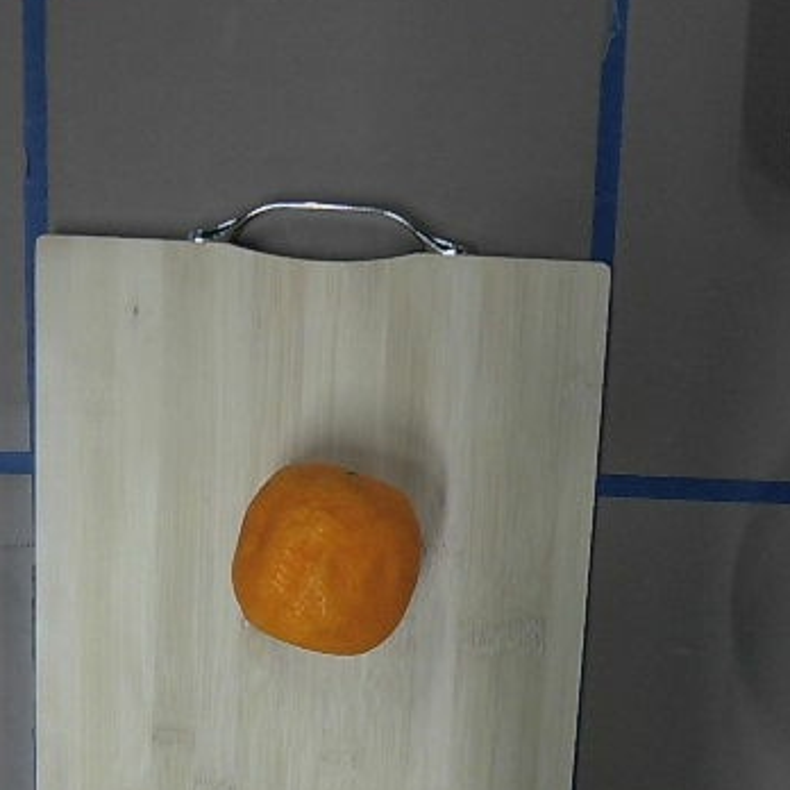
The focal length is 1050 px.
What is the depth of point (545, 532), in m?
0.455
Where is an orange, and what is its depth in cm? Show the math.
Pixel: (328, 559)
Edge pixels: (298, 648), (356, 473)
Size in pixels = √((356 - 298)² + (648 - 473)²) = 184 px
Real size ≈ 7.0 cm
Distance = focal length × real size / size in pixels = 1050 × 7.0 / 184 = 39.9 cm
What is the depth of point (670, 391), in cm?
45.3
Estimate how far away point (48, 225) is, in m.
0.451
